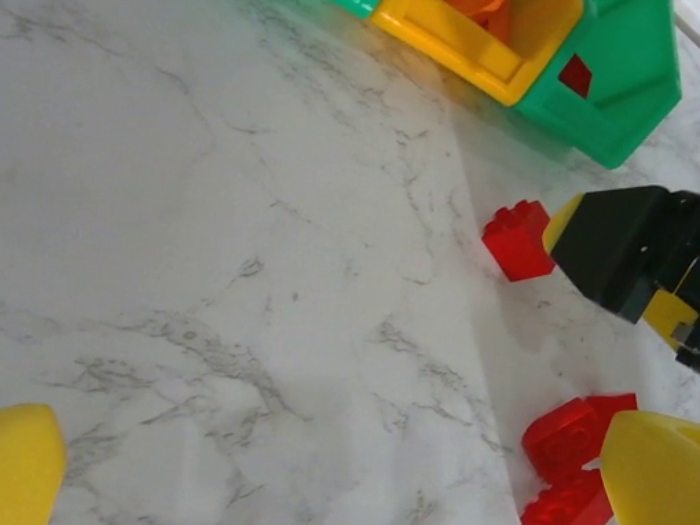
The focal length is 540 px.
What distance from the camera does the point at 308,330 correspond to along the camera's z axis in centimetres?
27.0

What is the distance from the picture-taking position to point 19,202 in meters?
0.205

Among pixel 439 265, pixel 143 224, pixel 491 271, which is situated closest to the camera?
pixel 143 224

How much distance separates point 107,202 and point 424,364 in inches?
7.43

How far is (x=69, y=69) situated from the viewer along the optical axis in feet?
0.743

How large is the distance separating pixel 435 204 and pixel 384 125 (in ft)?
0.190

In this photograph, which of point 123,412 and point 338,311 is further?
point 338,311

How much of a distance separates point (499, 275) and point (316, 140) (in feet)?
0.511

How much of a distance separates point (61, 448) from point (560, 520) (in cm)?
30.5

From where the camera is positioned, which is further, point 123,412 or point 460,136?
point 460,136

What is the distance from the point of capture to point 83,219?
0.218 m

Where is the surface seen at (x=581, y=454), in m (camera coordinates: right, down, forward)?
(0.144, 0.120, 0.339)

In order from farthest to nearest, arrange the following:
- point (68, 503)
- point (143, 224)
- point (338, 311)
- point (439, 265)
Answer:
point (439, 265) → point (338, 311) → point (143, 224) → point (68, 503)

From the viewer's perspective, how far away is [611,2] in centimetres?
46.0

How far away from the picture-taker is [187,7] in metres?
0.267

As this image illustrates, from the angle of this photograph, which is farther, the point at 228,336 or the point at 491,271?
the point at 491,271

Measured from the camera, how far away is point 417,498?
289mm

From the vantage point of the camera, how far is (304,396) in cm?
26.2

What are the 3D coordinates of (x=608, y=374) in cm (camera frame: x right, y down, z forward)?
(19.7, 8.5, 41.5)

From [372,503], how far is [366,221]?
5.88 inches

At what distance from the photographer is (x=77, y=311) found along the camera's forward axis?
0.688 ft

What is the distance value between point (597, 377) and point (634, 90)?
8.71 inches

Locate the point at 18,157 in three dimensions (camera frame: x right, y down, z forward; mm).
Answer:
(-132, -42, 208)
